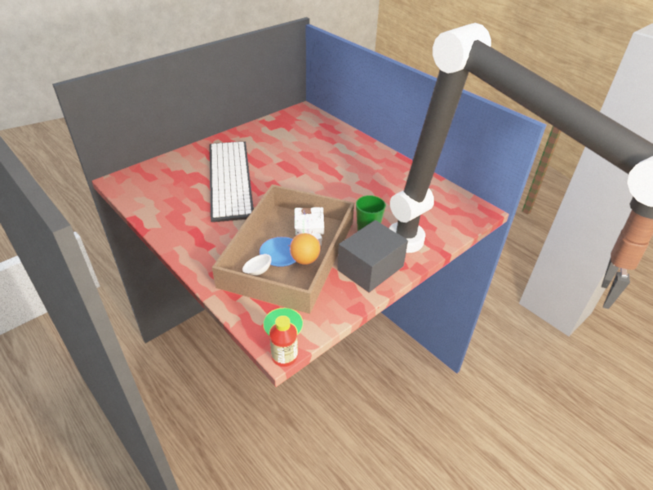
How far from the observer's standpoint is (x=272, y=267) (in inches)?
53.57

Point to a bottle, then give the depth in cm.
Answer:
(283, 342), 107.4 cm

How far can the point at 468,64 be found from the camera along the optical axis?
101.0 centimetres

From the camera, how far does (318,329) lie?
47.72 inches

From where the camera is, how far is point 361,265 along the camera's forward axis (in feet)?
4.164

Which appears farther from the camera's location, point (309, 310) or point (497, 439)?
point (497, 439)

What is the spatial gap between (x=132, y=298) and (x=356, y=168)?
1044mm

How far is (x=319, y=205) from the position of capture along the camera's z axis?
4.937 ft

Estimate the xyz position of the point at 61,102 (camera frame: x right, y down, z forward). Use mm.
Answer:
(-763, -411, 1451)

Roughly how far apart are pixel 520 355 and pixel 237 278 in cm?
149.8

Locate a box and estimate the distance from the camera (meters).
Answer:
(371, 256), 1.267 meters

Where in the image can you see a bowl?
(278,251)

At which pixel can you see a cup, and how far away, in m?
(370, 207), 1.450 m

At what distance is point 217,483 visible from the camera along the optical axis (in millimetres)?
1775

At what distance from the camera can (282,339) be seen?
3.520 ft

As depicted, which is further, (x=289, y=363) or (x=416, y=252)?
(x=416, y=252)

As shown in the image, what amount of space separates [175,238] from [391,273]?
0.621 m

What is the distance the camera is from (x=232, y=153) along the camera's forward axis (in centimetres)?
175.5

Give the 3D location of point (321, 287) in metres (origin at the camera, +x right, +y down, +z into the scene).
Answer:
(-0.014, 0.111, 1.299)

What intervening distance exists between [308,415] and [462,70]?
1.432 m

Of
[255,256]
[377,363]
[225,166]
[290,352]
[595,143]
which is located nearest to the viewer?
[595,143]
